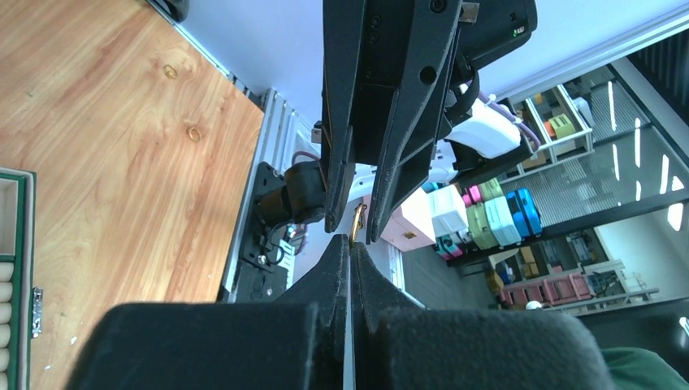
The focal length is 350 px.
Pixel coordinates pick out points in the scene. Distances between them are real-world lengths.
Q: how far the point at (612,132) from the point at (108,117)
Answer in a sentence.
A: The segment joining the point at (612,132) and the point at (108,117) has a length of 503.0 centimetres.
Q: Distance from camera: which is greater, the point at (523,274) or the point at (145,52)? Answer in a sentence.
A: Between the point at (523,274) and the point at (145,52), the greater distance from the camera belongs to the point at (523,274).
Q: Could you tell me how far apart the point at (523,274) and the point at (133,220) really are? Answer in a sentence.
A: The segment joining the point at (523,274) and the point at (133,220) has a length of 544.1 centimetres.
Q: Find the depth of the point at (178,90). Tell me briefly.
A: The scene depth at the point at (178,90) is 53.4 centimetres.
